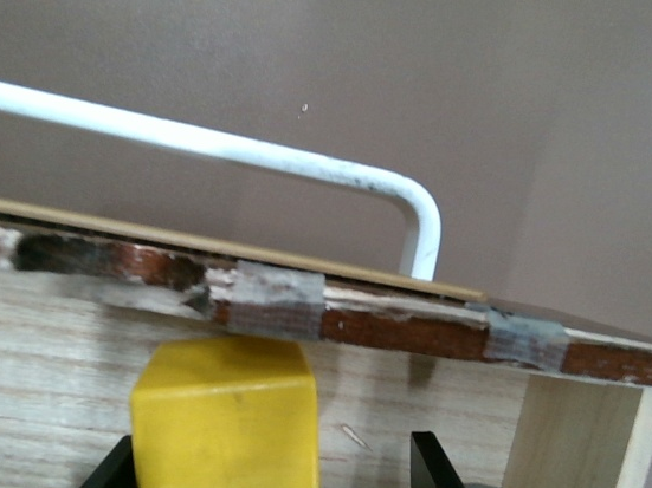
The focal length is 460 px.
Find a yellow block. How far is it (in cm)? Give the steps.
Pixel: (225, 409)
Opposite edges: (134, 451), (317, 436)
Apparent size = sqrt((317 - 134)**2 + (451 - 436)**2) = 184 px
Physical size ~ 4.7 cm
Distance = focal length * physical size / apparent size = 460 * 4.7 / 184 = 11.8 cm
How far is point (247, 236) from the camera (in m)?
0.276
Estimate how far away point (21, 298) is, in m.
0.152
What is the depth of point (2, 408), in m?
0.157
